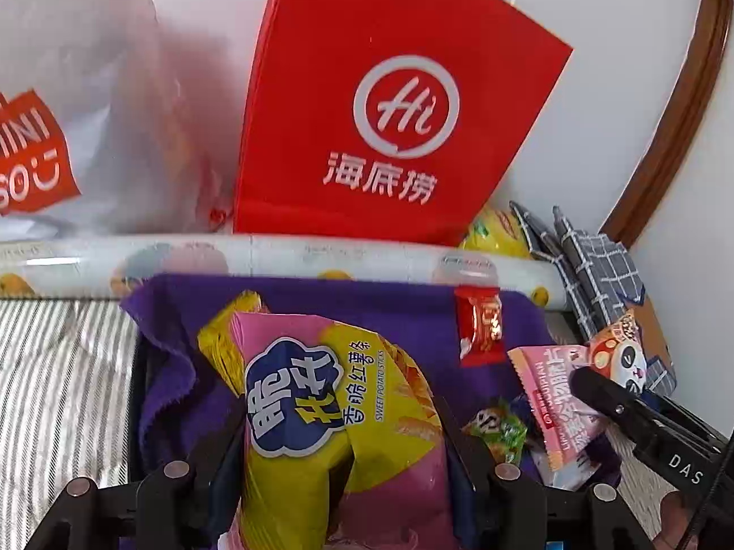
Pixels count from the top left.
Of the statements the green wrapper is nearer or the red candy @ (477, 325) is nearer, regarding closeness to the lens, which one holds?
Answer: The green wrapper is nearer.
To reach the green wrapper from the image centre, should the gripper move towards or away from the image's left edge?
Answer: Away from.
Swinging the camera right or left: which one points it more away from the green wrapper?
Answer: Left.
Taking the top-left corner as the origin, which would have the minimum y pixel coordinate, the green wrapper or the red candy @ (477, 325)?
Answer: The red candy.
